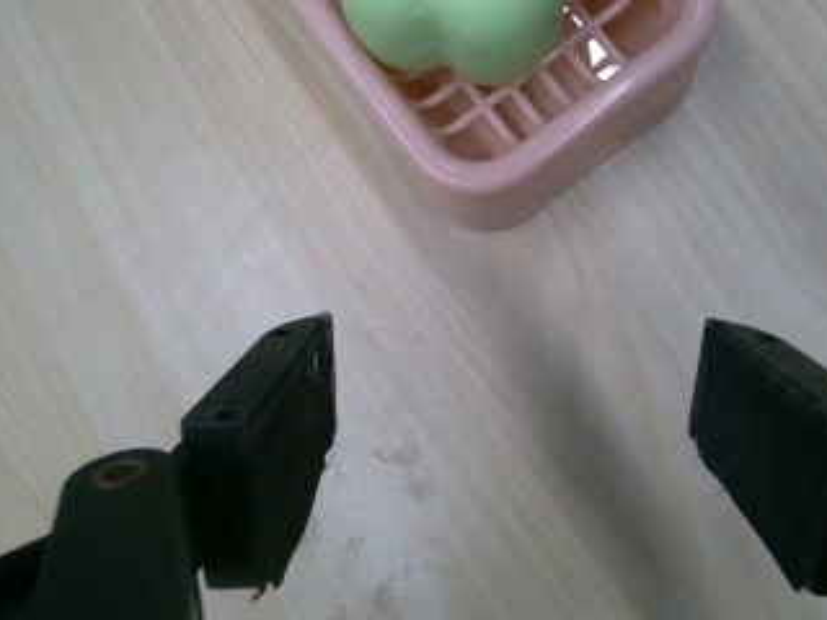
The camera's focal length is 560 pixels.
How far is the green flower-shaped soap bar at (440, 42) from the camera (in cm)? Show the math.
Actual span ≈ 4.4 cm
Edges: (363, 42), (554, 42)
Span in pixels = 554 − 363 = 191 px
Depth = focal length × actual span ÷ span in pixels = 560 × 4.4 ÷ 191 = 12.9 cm
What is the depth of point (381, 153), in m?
0.17
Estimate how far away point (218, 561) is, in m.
0.07
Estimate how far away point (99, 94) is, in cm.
18.4
